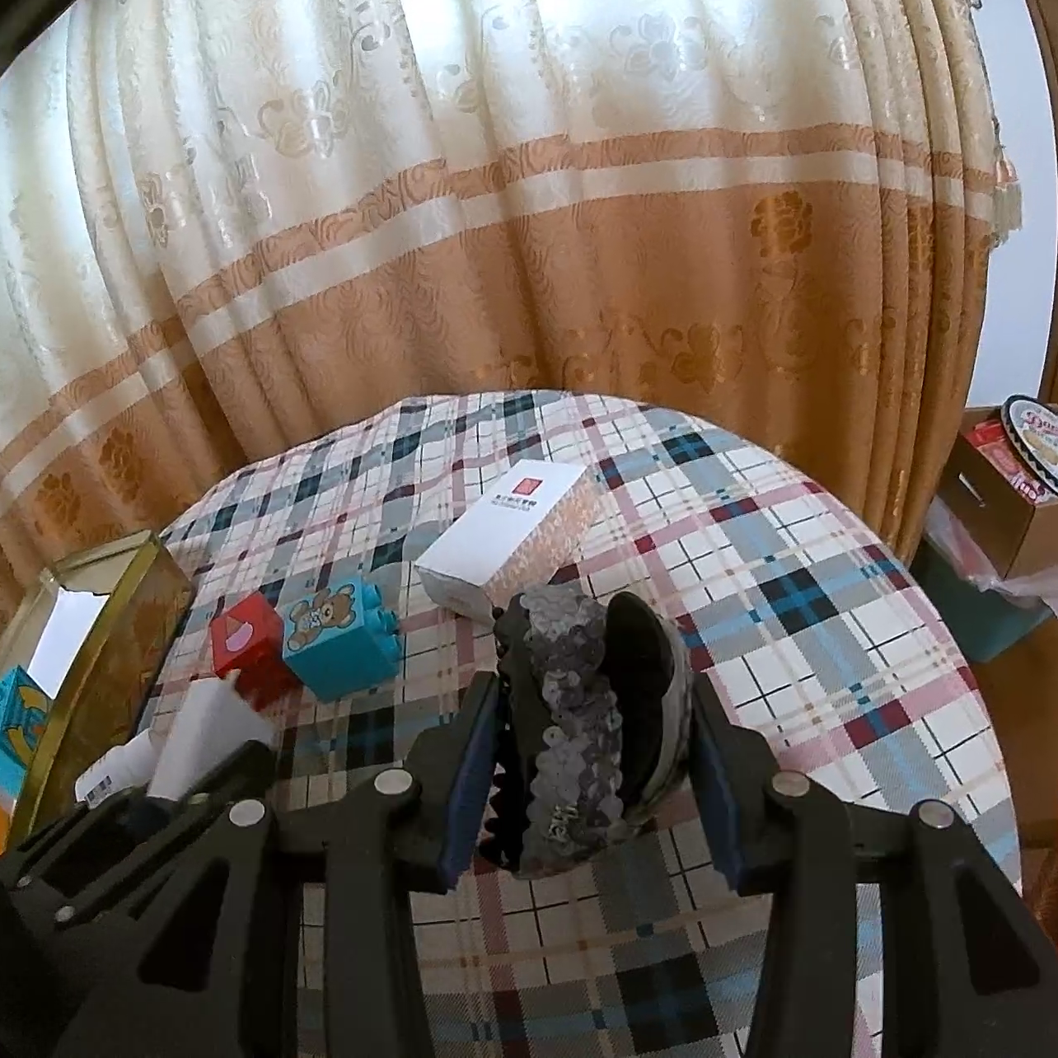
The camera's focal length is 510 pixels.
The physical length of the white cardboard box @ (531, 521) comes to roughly 3.3 inches.
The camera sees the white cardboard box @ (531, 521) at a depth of 7.9 inches.
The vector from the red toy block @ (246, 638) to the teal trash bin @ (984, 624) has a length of 37.3 inches.
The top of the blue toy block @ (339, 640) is 1.2 inches above the table.
